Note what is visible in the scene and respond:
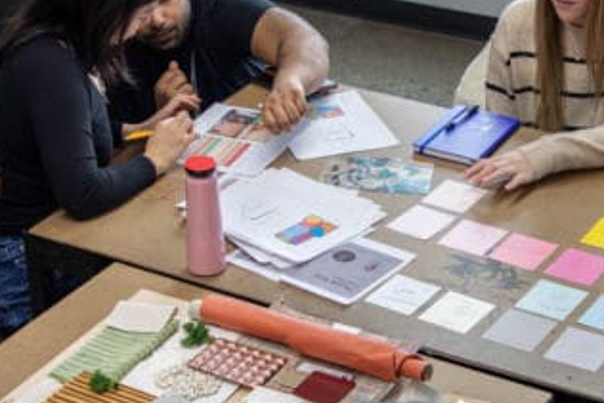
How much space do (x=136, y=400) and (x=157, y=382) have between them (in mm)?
54

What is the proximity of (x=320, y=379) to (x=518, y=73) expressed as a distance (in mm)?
1159

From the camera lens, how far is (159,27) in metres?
3.11

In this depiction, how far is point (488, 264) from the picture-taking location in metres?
2.57

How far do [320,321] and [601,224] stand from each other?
2.06ft

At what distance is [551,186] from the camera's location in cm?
282

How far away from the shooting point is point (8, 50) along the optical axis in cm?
285

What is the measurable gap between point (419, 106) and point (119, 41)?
667 mm

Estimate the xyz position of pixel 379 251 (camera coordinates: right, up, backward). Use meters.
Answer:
(0.13, -0.09, -2.62)

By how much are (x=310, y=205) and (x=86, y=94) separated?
18.2 inches

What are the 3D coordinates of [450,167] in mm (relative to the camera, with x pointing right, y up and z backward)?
(286, 67, -2909)

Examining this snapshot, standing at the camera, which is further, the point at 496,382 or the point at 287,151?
the point at 287,151

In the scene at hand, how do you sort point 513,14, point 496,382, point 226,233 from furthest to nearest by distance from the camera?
point 513,14
point 226,233
point 496,382

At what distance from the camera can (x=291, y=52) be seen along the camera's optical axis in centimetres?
320

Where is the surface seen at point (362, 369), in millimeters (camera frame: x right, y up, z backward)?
(89, -250, -2233)

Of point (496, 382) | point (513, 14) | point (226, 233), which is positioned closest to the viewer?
point (496, 382)

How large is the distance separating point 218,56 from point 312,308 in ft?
3.27

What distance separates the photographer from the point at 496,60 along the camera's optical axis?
3179mm

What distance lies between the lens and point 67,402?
2.17 metres

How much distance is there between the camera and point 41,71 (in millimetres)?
2790

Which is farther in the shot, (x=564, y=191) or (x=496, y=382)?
(x=564, y=191)

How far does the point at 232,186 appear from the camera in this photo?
9.29 feet

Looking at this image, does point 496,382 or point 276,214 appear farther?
point 276,214
